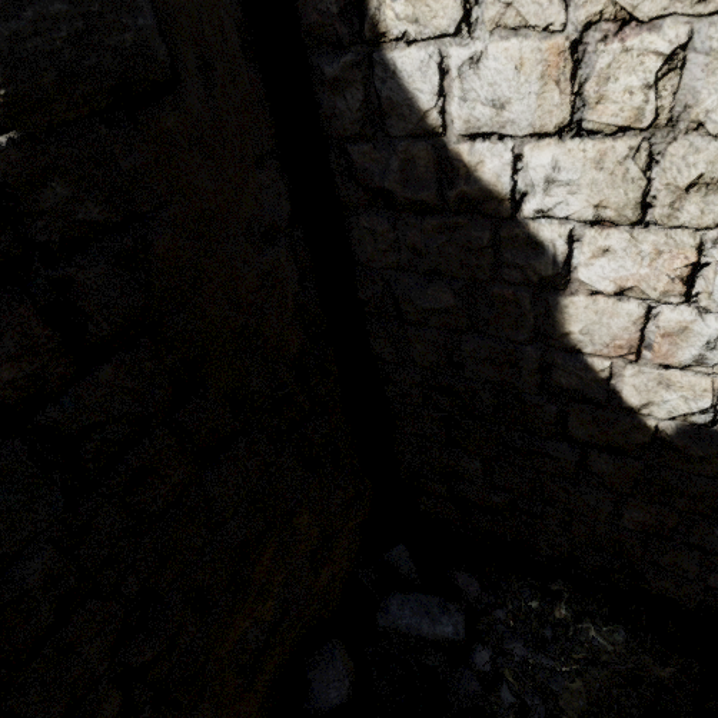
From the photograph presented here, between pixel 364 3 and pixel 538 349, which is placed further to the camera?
pixel 538 349

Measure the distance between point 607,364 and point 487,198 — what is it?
55.1 inches

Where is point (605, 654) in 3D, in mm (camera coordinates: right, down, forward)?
(2360, 2785, 4327)

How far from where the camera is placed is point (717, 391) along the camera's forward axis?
2.74 metres

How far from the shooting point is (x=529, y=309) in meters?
3.01

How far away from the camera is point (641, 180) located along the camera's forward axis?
2.21 metres

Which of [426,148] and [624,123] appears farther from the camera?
[426,148]

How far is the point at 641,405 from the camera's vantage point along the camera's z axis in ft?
10.1

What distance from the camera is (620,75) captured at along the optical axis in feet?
6.47

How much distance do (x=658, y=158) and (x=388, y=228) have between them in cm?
163

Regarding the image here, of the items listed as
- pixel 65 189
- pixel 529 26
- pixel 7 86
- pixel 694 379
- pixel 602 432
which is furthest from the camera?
pixel 602 432

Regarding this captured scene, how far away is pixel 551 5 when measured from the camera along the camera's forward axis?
1931mm

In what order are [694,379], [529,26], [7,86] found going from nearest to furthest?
[7,86]
[529,26]
[694,379]

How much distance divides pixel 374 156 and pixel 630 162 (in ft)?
4.80

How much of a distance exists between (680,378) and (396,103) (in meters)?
2.45

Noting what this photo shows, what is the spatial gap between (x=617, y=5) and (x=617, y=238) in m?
1.11

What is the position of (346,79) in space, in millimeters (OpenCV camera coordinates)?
(-61, -1639, 2598)

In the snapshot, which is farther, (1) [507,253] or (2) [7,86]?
(1) [507,253]

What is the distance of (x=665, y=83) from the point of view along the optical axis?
1.91m

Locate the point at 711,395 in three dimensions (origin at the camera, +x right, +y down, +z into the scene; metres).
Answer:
(2.26, 0.23, 2.78)

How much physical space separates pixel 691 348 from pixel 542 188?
1.35 m

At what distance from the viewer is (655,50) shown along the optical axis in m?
1.86

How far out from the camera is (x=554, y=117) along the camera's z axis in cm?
221
